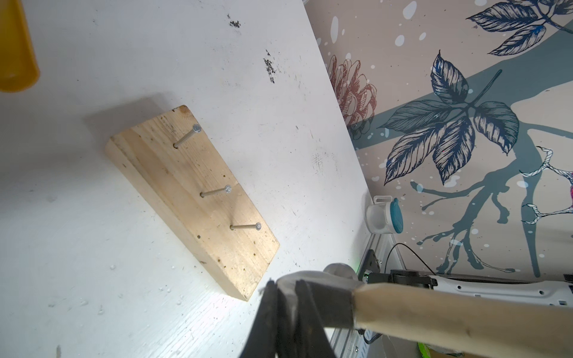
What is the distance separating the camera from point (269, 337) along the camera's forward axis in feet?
0.207

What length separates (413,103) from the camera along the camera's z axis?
22.51 inches

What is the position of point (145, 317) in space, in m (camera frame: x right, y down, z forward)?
(-0.131, 0.125, 0.189)

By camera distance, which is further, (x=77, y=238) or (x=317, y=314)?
(x=77, y=238)

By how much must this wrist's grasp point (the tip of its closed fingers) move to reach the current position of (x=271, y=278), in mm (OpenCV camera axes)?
(-22, 96, 211)

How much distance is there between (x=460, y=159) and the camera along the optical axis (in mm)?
552

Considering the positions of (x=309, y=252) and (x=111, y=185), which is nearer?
(x=111, y=185)

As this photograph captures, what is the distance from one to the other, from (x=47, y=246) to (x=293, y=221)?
0.295 metres

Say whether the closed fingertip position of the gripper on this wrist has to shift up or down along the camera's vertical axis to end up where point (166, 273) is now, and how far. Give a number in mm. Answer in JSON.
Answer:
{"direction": "down", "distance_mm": 45}

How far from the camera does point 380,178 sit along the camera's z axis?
2.332 feet

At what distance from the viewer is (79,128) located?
182 millimetres

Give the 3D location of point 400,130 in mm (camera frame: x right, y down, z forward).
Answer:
(352, -127, 618)

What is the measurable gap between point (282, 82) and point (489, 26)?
1.535 feet

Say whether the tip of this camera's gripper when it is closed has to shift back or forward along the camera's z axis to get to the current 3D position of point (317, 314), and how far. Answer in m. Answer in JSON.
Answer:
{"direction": "back", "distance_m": 0.021}

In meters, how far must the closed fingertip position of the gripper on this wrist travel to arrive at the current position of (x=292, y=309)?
0.019

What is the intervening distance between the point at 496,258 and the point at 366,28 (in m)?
0.741

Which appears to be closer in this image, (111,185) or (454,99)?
(111,185)

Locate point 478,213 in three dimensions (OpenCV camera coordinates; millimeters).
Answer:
(555, 104, 578)

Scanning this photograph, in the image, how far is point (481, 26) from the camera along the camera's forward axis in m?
0.446

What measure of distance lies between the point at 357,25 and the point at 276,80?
36.9cm

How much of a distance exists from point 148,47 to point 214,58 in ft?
0.304

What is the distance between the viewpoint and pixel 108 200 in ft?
0.611

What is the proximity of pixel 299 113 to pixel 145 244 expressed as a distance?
0.368 m

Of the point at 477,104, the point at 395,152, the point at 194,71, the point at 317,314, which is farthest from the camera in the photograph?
the point at 395,152

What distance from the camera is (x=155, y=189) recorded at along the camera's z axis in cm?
18.2

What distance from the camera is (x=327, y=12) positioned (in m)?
0.631

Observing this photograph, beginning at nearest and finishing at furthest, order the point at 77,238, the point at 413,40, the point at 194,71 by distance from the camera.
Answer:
the point at 77,238, the point at 194,71, the point at 413,40
